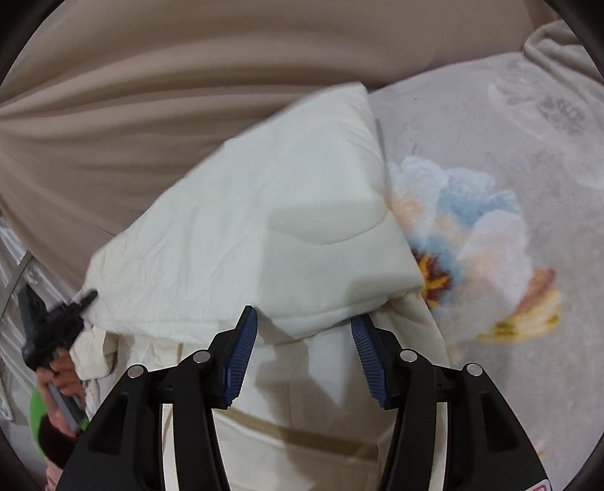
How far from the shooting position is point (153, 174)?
1.083ft

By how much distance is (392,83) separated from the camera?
9.35 inches

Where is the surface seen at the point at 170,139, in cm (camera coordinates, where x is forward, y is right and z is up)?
(27.7, -19.6, 16.8)

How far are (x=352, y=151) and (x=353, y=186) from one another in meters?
0.029

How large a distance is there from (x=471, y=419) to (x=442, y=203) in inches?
5.62

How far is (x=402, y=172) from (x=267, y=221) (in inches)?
4.57

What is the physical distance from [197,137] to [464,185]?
1.084ft

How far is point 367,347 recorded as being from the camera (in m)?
0.090

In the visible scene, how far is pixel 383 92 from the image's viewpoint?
0.230 meters

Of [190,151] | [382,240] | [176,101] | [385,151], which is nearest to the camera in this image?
[382,240]

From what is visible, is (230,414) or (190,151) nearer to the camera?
(230,414)

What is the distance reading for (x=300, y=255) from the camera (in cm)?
13.2

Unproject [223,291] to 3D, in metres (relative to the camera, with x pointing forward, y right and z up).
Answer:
(0.149, -0.052, -0.025)

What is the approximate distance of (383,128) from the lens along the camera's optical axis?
0.203m

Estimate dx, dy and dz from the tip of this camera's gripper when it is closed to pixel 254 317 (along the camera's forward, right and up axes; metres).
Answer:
(-0.010, -0.026, 0.002)

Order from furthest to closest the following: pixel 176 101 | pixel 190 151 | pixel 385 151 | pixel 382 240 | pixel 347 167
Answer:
pixel 190 151 → pixel 176 101 → pixel 385 151 → pixel 347 167 → pixel 382 240

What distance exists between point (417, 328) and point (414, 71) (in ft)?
1.039

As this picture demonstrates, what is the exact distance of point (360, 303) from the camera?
109mm

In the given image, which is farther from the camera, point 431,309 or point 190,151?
point 190,151

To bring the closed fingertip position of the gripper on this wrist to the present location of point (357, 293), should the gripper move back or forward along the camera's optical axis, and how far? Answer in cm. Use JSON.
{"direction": "back", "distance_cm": 2.0}

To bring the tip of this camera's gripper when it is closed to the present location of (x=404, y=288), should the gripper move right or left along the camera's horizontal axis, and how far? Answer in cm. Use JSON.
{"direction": "right", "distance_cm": 4.7}

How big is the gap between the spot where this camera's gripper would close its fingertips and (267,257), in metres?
0.042

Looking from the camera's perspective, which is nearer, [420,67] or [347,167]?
[347,167]

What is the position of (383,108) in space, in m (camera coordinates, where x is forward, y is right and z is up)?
(0.217, 0.092, 0.163)

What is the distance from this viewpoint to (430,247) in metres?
0.140

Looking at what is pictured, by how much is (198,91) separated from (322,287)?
28.7 centimetres

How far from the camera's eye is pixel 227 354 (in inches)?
3.14
